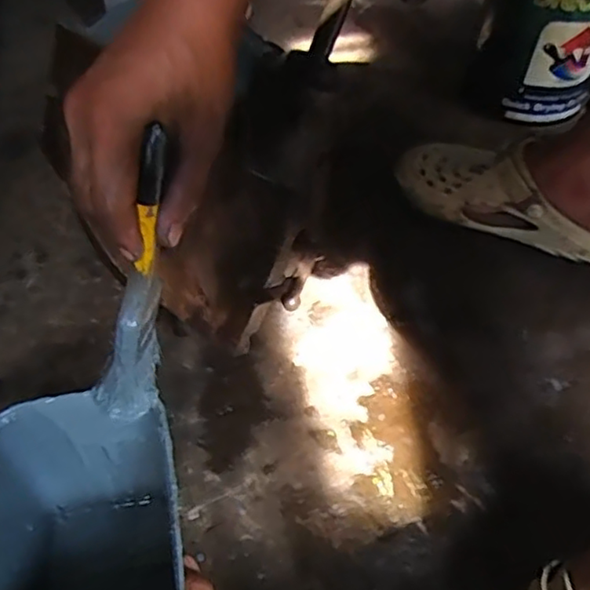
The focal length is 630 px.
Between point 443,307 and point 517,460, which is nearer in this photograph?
point 517,460

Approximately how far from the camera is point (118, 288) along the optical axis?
0.696 metres

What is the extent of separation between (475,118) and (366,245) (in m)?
0.317

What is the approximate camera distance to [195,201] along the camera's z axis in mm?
318

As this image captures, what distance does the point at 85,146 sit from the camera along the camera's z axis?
29.3 cm

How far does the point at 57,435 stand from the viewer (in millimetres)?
411

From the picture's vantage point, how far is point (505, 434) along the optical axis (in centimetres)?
58.1

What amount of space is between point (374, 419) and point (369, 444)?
0.027 metres

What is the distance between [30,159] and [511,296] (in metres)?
0.659

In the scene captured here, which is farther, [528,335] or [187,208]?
[528,335]

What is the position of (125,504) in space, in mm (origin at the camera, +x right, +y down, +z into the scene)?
(-139, 172, 493)

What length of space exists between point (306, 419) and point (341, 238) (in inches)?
9.38

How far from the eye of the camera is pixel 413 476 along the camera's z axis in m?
0.543

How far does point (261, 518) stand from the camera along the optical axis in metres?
0.510

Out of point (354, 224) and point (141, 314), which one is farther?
point (354, 224)

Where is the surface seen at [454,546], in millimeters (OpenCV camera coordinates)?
(123, 198, 504)

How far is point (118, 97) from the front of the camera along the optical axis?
0.919 feet

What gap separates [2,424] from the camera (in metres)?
0.386

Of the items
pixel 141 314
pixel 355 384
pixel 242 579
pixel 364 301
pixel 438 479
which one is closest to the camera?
pixel 141 314

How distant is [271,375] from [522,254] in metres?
0.327

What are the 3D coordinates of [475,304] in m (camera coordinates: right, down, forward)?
(0.187, 0.011, 0.693)

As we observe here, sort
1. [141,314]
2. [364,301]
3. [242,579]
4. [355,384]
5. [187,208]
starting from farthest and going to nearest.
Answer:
[364,301] → [355,384] → [242,579] → [141,314] → [187,208]

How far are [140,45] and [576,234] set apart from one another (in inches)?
21.43
